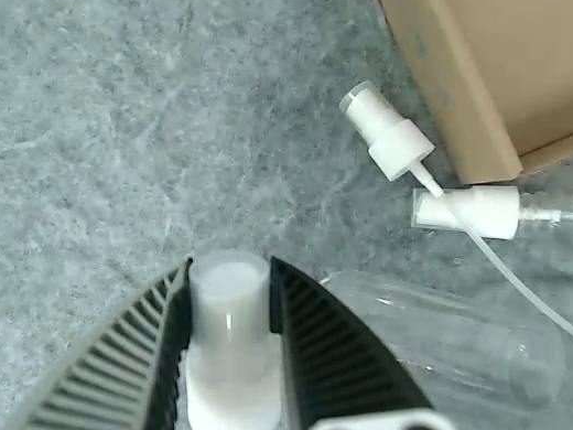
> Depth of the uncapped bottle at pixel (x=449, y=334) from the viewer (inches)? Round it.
about 9 in
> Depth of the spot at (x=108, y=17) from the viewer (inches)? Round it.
about 9 in
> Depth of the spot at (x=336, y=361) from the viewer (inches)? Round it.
about 4 in
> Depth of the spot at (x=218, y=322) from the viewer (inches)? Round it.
about 5 in
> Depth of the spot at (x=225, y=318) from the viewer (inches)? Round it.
about 5 in
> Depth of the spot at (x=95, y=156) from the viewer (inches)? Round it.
about 9 in
